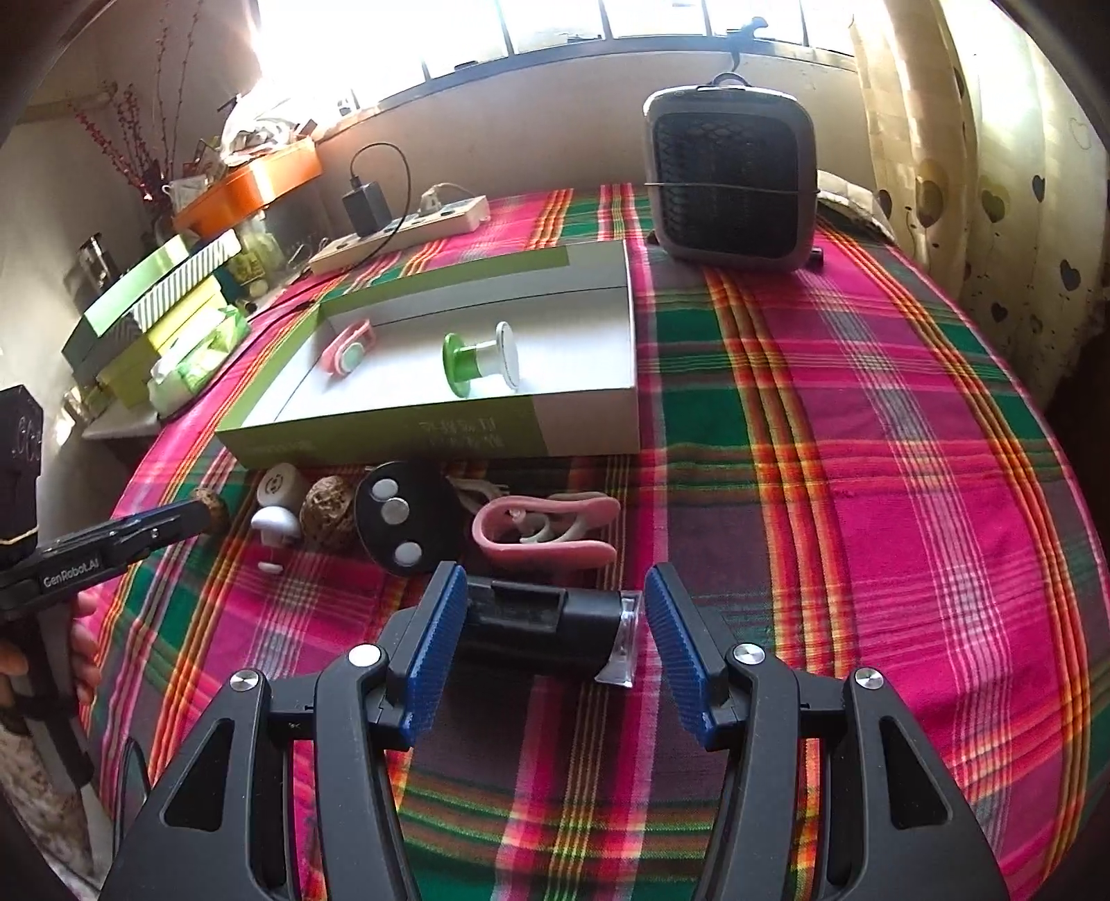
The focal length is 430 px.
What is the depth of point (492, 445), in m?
0.176
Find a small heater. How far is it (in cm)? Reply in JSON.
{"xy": [730, 148], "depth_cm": 19.0}
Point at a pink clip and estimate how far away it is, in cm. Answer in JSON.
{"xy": [564, 552], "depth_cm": 13.3}
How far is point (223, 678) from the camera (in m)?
0.135
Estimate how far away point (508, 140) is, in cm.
49.1
